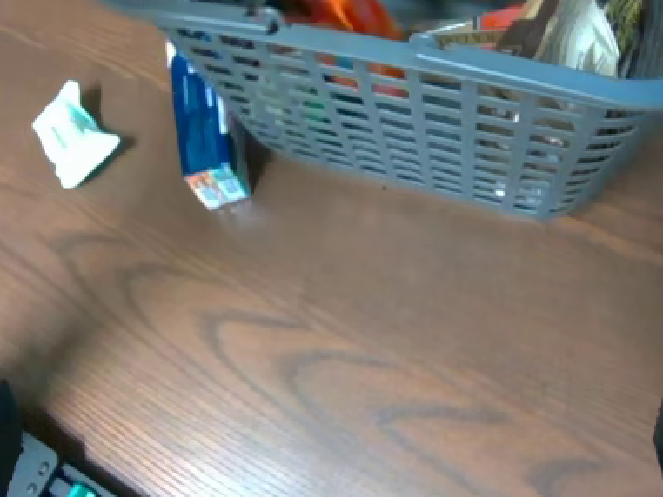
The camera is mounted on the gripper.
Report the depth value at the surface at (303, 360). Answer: 21.2 inches
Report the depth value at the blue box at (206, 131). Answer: 22.0 inches
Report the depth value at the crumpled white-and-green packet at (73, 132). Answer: 25.1 inches
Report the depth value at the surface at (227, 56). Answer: 16.2 inches
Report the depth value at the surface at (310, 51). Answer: 14.2 inches
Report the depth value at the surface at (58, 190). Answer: 26.1 inches
